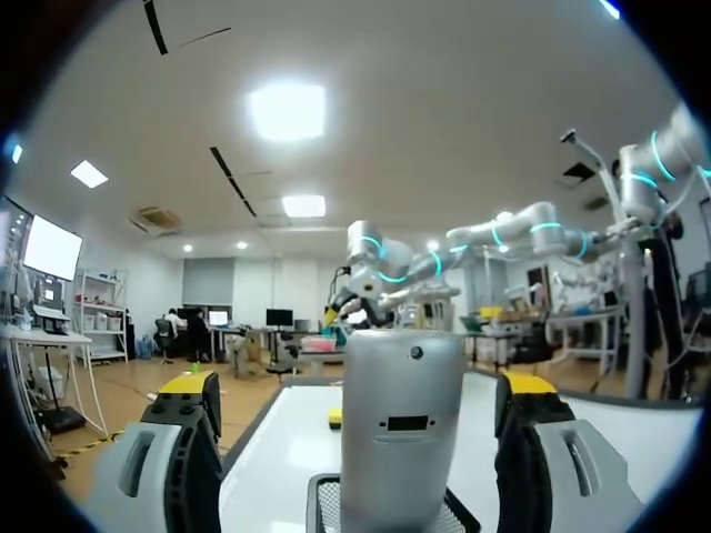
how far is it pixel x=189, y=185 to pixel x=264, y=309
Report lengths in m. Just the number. 3.233
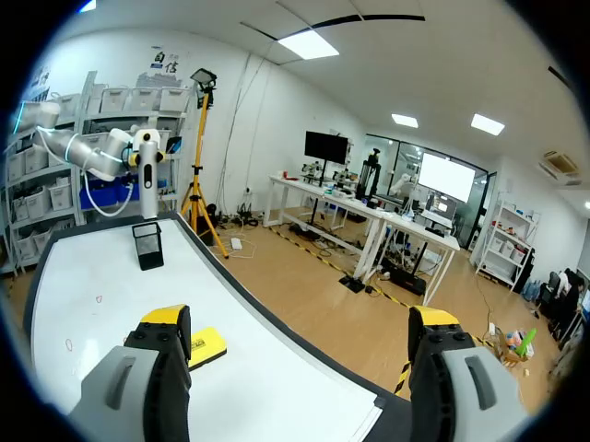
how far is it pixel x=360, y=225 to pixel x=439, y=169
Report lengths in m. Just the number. 2.460
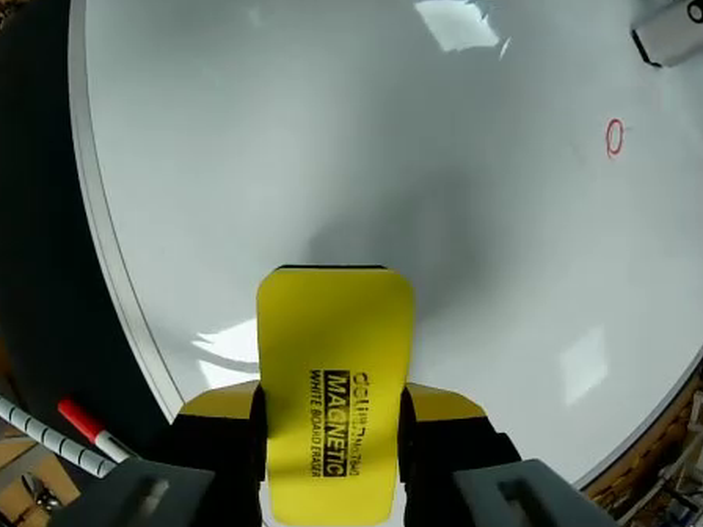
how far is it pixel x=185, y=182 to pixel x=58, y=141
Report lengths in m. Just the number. 0.115
